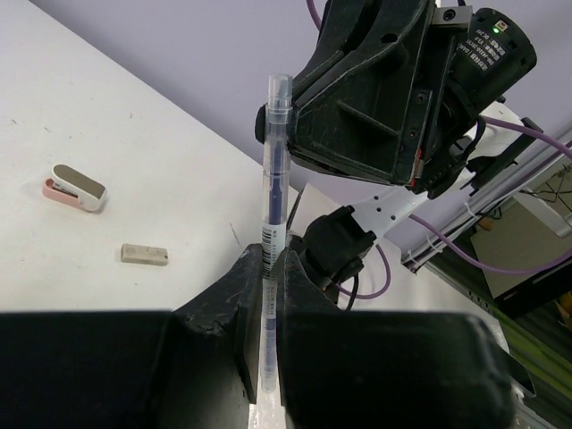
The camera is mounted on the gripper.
Q: Which is nearer to the camera, would you say: the surface at (314,210) or the surface at (41,231)? Tell me briefly.
A: That's the surface at (41,231).
Q: Tell me how far into the scene the surface at (559,335) sits, measured from the camera. Report lengths in cm. Roughly is fine. Tell me briefly.
A: Roughly 338 centimetres from the viewpoint.
Q: Need the farther of the surface at (95,216) and the surface at (411,53) from the camera. Tell me briefly.
A: I think the surface at (95,216).
Q: What's the as-the-crow-flies distance from the surface at (95,216) to the surface at (411,53)? Report lengths in cm. Roughly is fine. Tell me briefly.
A: About 41 centimetres, straight-line.
